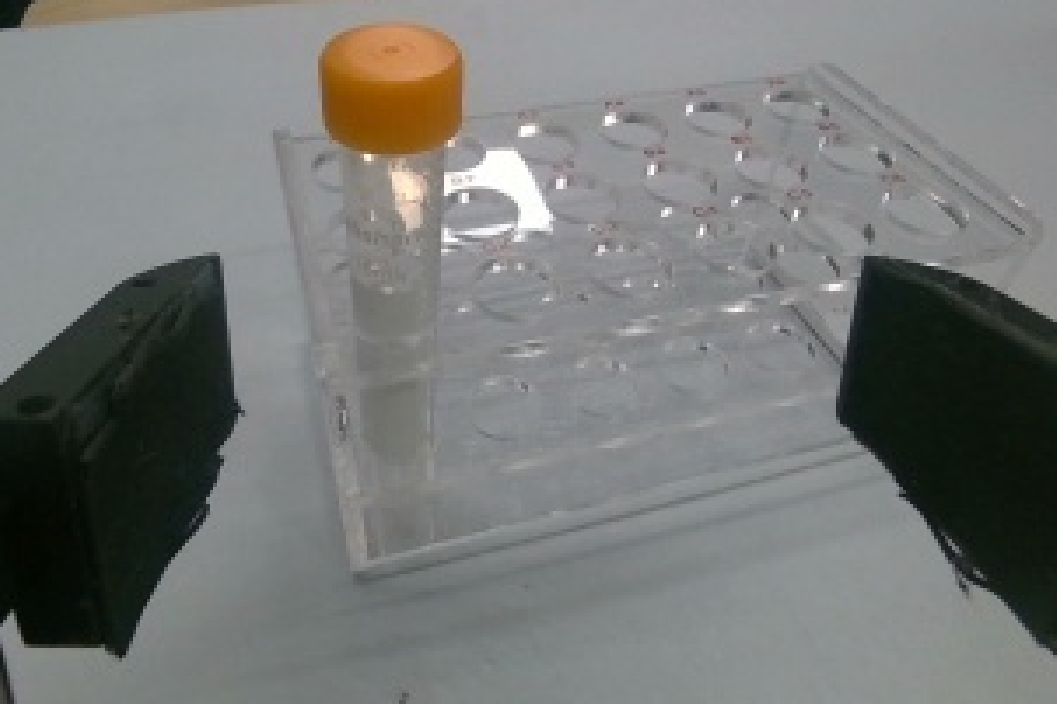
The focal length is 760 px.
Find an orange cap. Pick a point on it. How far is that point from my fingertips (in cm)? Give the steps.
Where the fingertips would meet: pixel (525, 297), depth ≈ 11.2 cm
Orange cap: pixel (390, 64), depth ≈ 10.6 cm
Ahead = object depth − fingertip depth = 10.6 − 11.2 = -0.6 cm
Right of the fingertips ≈ -1.9 cm
Down from the fingertips ≈ -3.3 cm
Distance = √(ahead² + right² + down²) = √((-0.6)² + (-1.9)² + (-3.3)²) = 3.9 cm
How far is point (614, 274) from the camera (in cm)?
15.3
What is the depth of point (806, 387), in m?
0.177
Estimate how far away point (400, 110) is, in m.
0.105
